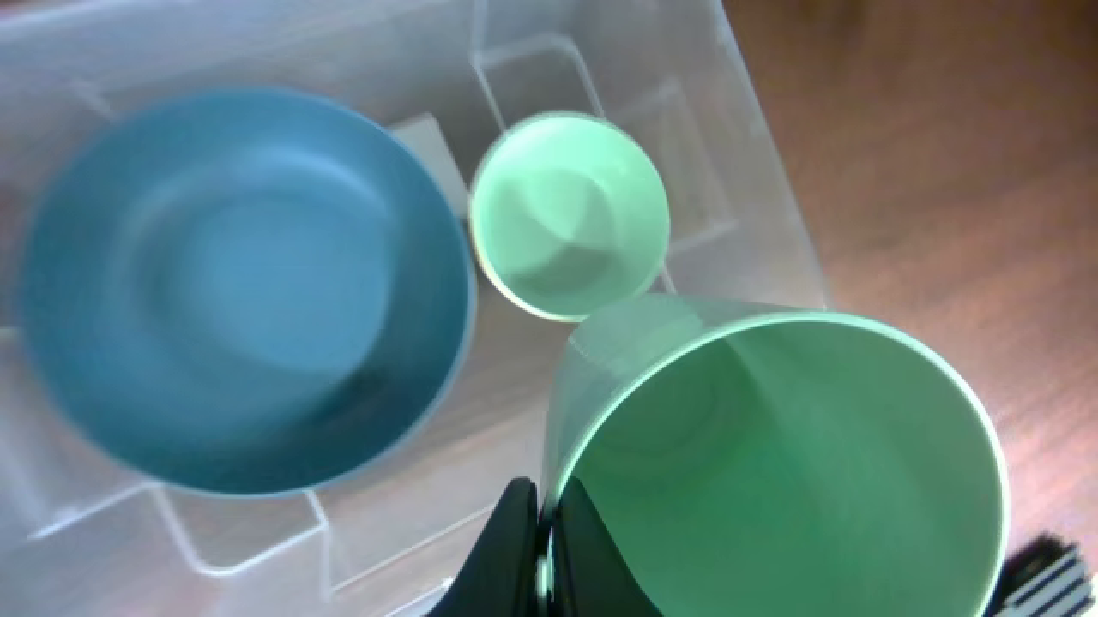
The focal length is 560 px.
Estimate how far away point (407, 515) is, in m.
0.362
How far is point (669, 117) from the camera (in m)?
0.418
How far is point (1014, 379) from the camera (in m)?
0.513
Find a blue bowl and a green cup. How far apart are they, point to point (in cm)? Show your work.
Blue bowl: at (246, 281), depth ≈ 31.4 cm
Green cup: at (767, 431), depth ≈ 16.5 cm
Offset in the image plane ≈ 24.3 cm
Depth offset = 31.4 - 16.5 = 14.9 cm
Total distance = sqrt(offset in the image plane^2 + depth offset^2) = sqrt(24.3^2 + 14.9^2) = 28.5 cm
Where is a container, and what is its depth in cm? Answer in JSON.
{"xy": [120, 547], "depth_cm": 31.8}
